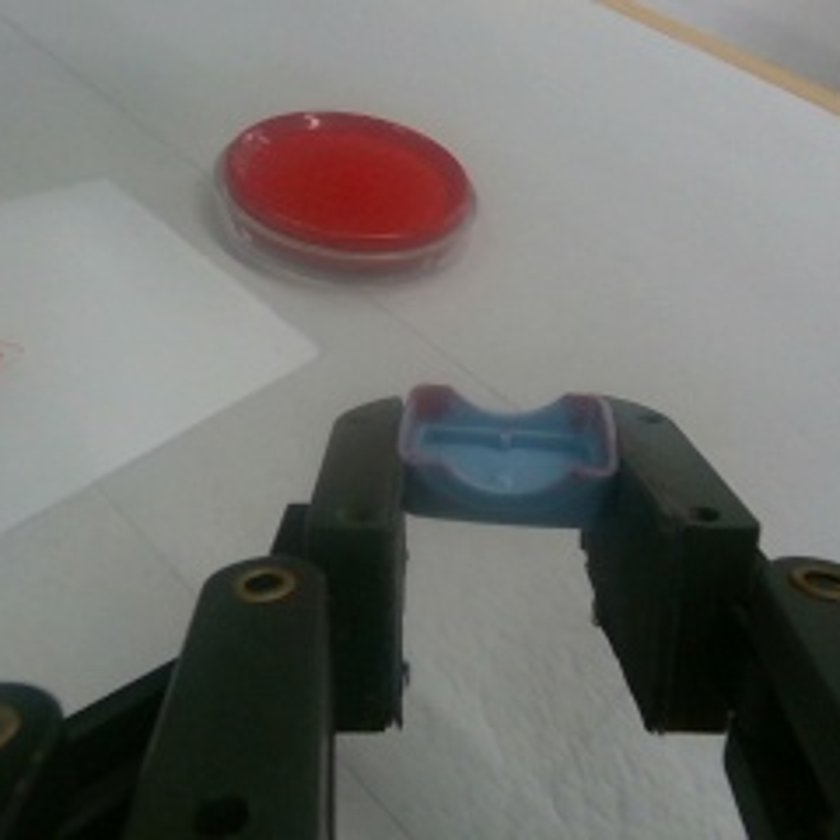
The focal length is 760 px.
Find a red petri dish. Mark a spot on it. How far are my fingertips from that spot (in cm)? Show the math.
Where the fingertips would meet: at (489, 463), depth ~ 11.2 cm
Red petri dish: at (344, 190), depth ~ 22.9 cm
Ahead = object depth - fingertip depth = 22.9 - 11.2 = 11.7 cm
Right of the fingertips ~ -3.4 cm
Down from the fingertips ~ -7.5 cm
Total distance = sqrt(ahead**2 + right**2 + down**2) = sqrt(11.7**2 + (-3.4)**2 + (-7.5)**2) = 14.3 cm
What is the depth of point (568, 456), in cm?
8.4
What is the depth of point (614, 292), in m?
0.24
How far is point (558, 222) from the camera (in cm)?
26.2
